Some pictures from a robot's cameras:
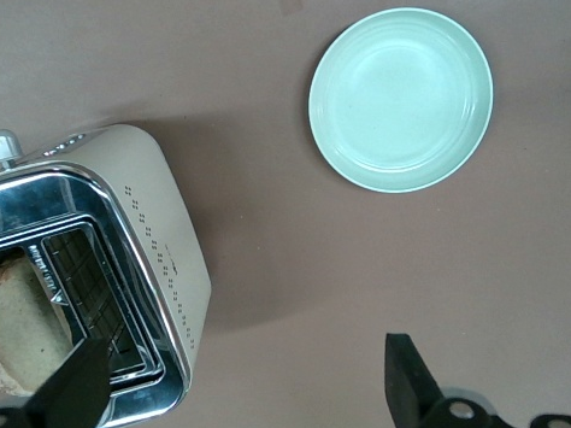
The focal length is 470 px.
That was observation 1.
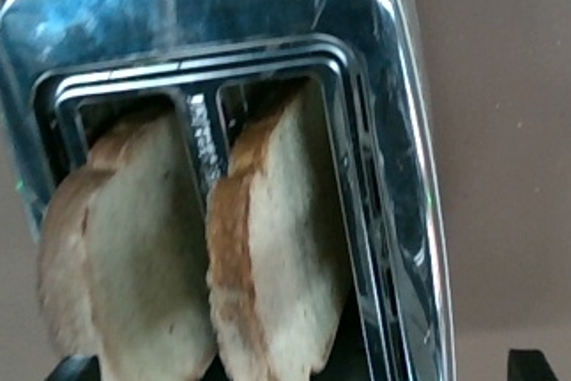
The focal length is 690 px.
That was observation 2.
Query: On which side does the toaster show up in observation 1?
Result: left
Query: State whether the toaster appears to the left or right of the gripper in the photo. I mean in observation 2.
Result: right
